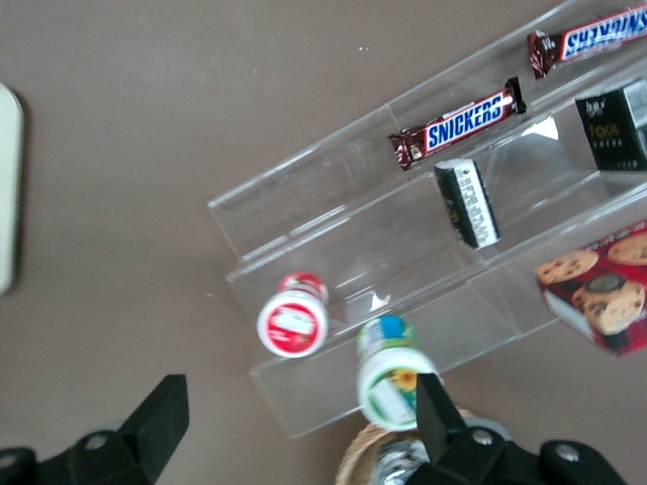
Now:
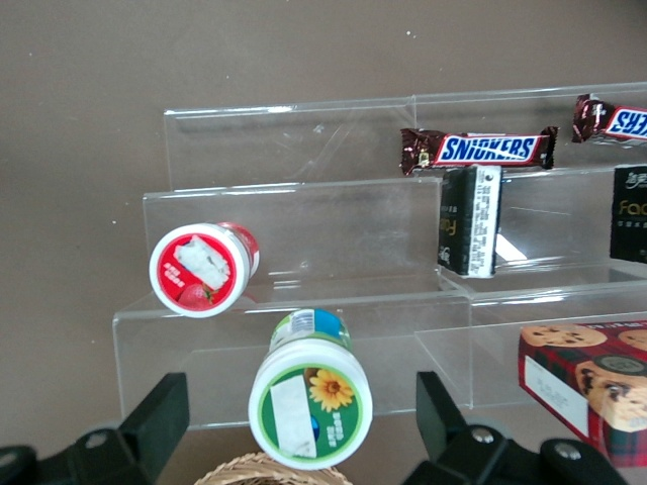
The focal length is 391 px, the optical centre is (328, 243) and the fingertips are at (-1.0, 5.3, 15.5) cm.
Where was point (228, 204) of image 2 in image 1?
[286, 260]
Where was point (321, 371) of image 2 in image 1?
[396, 370]
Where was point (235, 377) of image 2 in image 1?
[344, 380]
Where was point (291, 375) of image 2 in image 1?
[380, 379]
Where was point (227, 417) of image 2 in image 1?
[349, 407]
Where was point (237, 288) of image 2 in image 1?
[322, 327]
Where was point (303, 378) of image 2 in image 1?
[388, 378]
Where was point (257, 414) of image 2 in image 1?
[369, 406]
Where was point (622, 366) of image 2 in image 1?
[604, 285]
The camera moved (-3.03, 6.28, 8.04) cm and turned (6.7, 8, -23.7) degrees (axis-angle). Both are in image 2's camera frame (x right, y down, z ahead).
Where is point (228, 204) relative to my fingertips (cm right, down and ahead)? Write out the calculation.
In image 1: (286, 260)
Lens distortion: small
With the camera's turn undone = (286, 260) rotated by (-6.7, -8, 23.7) degrees = (217, 276)
Disparity in y = 276 - 204 = 72 px
Pixels from centre = 276 - 243 = 33 px
Depth = (focal length * move down - pixels from centre * move ahead) / disparity = (391 * 6.28 - 33 * 8.04) / 72 = (2455.48 - 265.32) / 72 = 2190.16 / 72 = 30.4 cm
Right of the camera = (x - centre x) * depth / focal length = (228 - 328) * 30.4 / 391 = -7.8 cm
Down from the camera = (y - centre y) * depth / focal length = (204 - 243) * 30.4 / 391 = -3.0 cm
Offset = (right, down, depth) - fingertips = (-7.8, -3.0, 30.4) - (-1.0, 5.3, 15.5) = (-6.8, -8.3, 14.9) cm
Would the fingertips close on that exact spot? no
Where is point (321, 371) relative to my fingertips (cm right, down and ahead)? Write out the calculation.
In image 1: (396, 370)
Lens distortion: small
With the camera's turn undone = (396, 370) rotated by (-6.7, -8, 23.7) degrees = (276, 427)
Disparity in y = 427 - 371 = 56 px
Pixels from centre = 427 - 243 = 184 px
Depth = (focal length * move down - pixels from centre * move ahead) / disparity = (391 * 6.28 - 184 * 8.04) / 56 = (2455.48 - 1479.36) / 56 = 976.12 / 56 = 17.4 cm
Right of the camera = (x - centre x) * depth / focal length = (321 - 328) * 17.4 / 391 = -0.3 cm
Down from the camera = (y - centre y) * depth / focal length = (371 - 243) * 17.4 / 391 = 5.7 cm
Offset = (right, down, depth) - fingertips = (-0.3, 5.7, 17.4) - (-1.0, 5.3, 15.5) = (0.7, 0.4, 1.9) cm
Would the fingertips close on that exact spot? no
